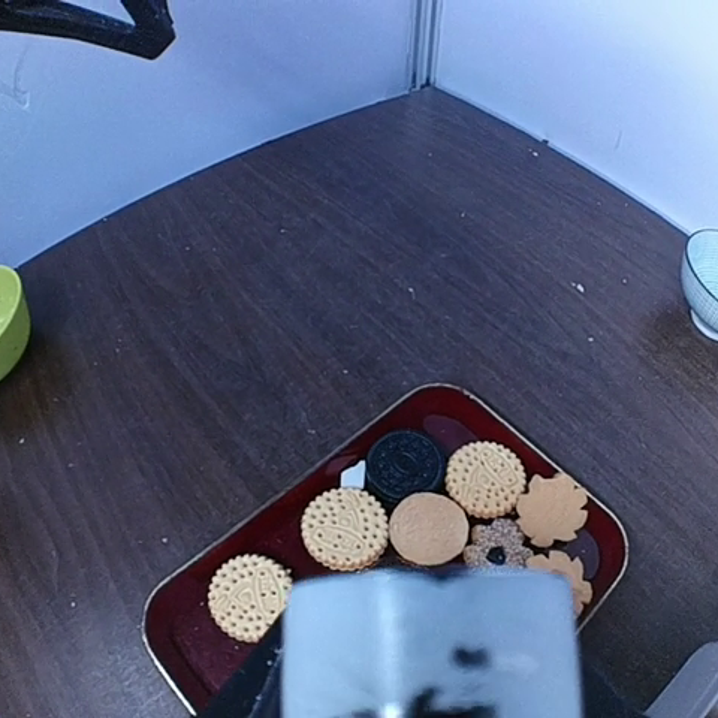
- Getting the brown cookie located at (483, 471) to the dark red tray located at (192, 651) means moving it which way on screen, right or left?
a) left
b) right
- a)
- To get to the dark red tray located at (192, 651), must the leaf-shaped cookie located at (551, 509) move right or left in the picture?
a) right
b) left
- b)
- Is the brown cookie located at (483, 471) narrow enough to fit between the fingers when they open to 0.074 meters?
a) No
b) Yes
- b)
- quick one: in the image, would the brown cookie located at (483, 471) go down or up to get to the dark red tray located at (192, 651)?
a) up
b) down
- b)
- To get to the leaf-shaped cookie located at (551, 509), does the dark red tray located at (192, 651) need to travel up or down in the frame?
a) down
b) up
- b)
